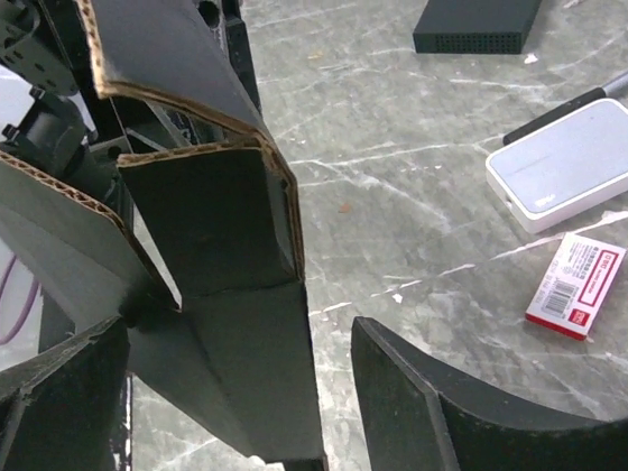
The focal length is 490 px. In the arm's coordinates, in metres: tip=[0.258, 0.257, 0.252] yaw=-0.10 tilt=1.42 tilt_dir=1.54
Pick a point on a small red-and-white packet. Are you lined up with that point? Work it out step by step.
Small red-and-white packet: pixel (588, 258)
Spot straight below the gripper: (387, 454)
Offset right in the image ≈ 0.155 m
Offset up in the image ≈ 0.114 m
Image right, in the arm's axes = (cos(yaw), sin(yaw)) = (cos(-0.10), sin(-0.10)) = (0.995, -0.100)
Image up, in the arm's axes = (-sin(yaw), cos(yaw)) = (0.100, 0.995)
Move = offset right × image right + offset up × image up = 0.155 × (0.995, -0.100) + 0.114 × (0.100, 0.995) = (0.166, 0.098) m
Goal = tip + move = (0.258, 0.257) + (0.166, 0.098) = (0.424, 0.355) m
Length of the move = √(0.166² + 0.098²) = 0.193 m
Lined up (within 0.02 m)? 0.193 ≥ 0.02, so no
